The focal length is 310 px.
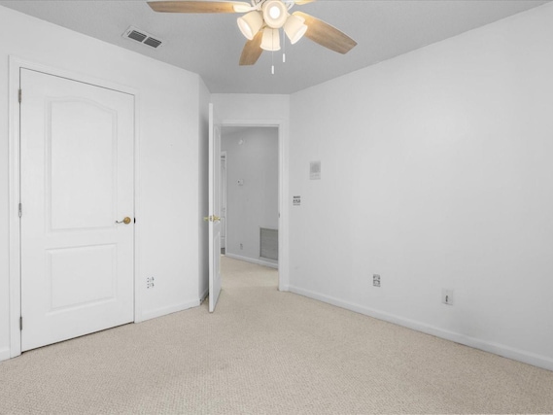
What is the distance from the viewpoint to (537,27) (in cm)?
212

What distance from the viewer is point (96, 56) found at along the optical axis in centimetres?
265

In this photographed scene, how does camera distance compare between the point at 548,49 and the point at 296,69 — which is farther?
the point at 296,69

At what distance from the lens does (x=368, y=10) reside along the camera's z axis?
2156 mm

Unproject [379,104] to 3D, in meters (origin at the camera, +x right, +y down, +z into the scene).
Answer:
(1.03, -1.03, 3.04)

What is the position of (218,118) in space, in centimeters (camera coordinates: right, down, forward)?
(-73, -112, 386)

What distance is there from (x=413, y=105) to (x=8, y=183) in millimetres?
3327

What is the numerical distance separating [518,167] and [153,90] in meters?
3.20

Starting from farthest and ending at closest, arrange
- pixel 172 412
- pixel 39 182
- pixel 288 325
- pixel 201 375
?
1. pixel 288 325
2. pixel 39 182
3. pixel 201 375
4. pixel 172 412

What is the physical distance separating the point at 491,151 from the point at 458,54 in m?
0.85

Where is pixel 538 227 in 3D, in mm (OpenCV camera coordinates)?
(1865, 145, 2140)

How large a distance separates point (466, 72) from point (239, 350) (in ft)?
9.36

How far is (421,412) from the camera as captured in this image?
1641 mm

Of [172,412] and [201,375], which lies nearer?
[172,412]

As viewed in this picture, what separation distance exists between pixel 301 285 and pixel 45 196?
9.03 ft

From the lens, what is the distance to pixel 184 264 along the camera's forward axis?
328cm

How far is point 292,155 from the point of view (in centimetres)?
390

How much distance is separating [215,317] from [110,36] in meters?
2.67

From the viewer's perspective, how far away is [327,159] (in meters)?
3.51

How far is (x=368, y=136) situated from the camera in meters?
3.13

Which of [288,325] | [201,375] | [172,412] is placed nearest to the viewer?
[172,412]

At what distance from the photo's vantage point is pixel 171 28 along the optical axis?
2.44 meters
